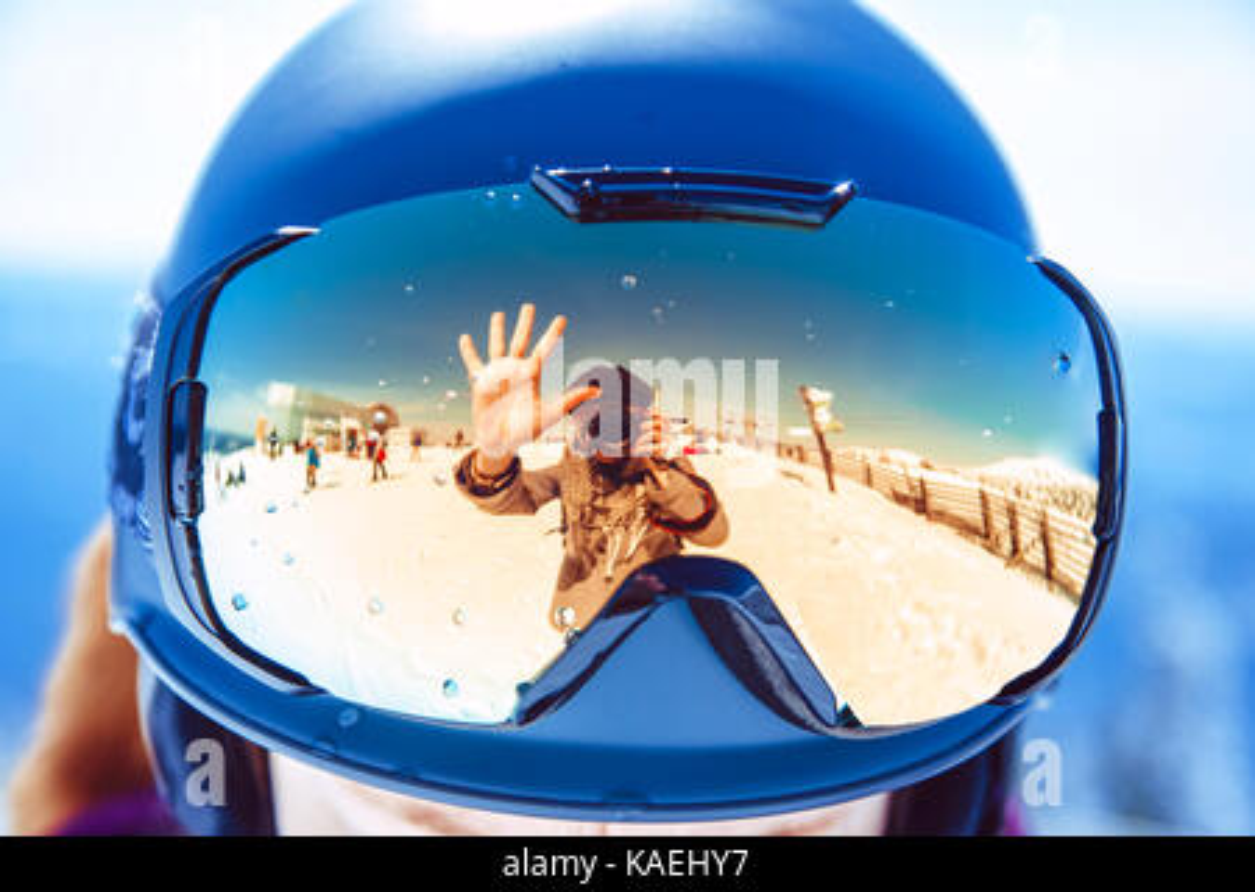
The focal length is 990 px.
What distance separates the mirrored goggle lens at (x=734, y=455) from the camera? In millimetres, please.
183 mm from the camera.
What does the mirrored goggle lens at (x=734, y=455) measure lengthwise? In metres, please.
It comes to about 0.170 m.
